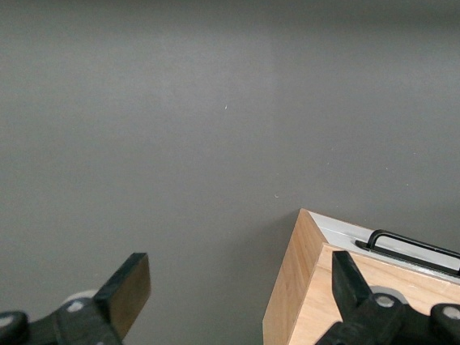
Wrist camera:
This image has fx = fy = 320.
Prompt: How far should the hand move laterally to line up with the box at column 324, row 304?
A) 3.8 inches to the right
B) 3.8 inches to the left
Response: A

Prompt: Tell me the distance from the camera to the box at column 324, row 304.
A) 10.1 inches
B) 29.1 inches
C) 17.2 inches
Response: C

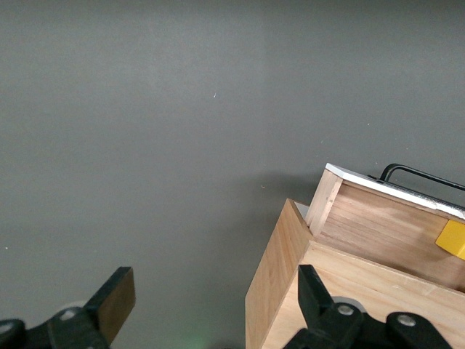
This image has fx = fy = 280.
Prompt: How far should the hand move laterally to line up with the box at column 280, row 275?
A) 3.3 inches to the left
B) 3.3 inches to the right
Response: B

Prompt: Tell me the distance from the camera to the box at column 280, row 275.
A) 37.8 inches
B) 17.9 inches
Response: B

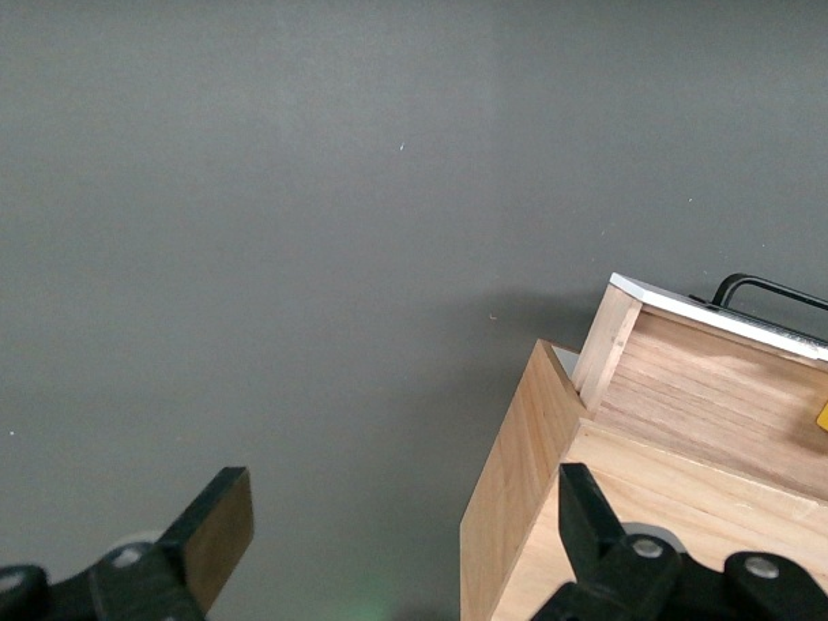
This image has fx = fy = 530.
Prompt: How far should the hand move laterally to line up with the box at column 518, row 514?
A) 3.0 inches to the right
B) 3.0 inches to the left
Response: A

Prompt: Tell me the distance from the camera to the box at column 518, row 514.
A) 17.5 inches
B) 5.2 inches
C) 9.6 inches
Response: A

